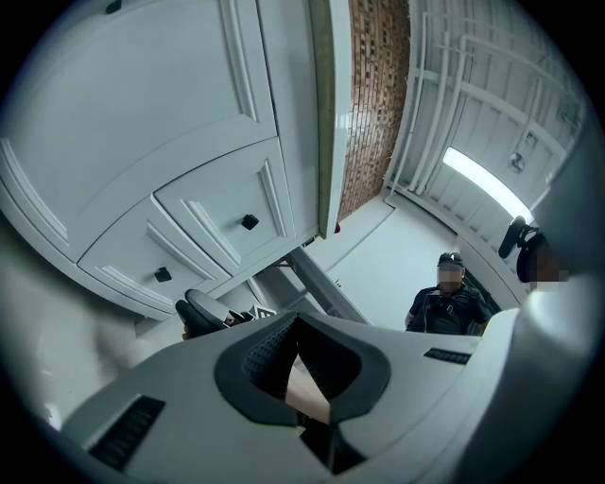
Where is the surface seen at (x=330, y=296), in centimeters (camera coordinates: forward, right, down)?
(71.0, 14.8, 29.3)

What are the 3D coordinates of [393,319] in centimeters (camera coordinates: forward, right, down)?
(100.6, 78.2, 67.2)

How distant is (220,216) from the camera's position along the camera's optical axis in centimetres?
24.5

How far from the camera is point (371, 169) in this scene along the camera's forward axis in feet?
4.416

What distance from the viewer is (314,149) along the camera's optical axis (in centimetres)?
27.2

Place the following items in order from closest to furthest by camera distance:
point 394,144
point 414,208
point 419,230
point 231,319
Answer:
point 231,319, point 394,144, point 419,230, point 414,208

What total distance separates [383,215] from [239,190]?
1808 millimetres

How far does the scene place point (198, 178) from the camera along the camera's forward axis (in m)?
0.179

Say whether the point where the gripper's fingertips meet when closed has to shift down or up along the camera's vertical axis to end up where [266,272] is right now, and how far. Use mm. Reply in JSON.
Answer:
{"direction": "down", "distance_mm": 242}

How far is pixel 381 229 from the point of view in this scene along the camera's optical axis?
4.967 ft

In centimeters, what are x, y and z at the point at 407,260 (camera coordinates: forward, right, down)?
(127.8, 109.8, 20.8)

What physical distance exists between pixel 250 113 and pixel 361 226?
1591mm

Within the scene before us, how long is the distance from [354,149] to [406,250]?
1.145 m

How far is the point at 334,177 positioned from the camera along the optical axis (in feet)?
1.018

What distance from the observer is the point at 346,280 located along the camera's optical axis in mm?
1237

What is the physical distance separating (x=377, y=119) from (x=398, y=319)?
5.614 ft

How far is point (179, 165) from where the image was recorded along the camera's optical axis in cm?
14.9

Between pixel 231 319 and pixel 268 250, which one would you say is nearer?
pixel 231 319

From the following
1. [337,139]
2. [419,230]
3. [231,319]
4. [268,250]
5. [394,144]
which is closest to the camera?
[231,319]

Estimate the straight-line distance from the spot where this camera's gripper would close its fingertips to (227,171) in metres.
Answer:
0.226

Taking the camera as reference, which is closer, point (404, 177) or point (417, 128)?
point (417, 128)

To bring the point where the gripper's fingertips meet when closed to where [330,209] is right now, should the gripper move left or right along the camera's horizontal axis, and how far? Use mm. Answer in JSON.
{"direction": "right", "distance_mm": 71}

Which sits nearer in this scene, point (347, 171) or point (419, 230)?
point (347, 171)

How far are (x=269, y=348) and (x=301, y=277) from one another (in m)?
0.994

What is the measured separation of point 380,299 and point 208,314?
4.295 ft

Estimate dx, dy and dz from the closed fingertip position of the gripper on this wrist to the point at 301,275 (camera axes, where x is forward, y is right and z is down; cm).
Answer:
(88.5, -1.4, 19.6)

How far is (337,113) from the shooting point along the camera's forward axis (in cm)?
20.2
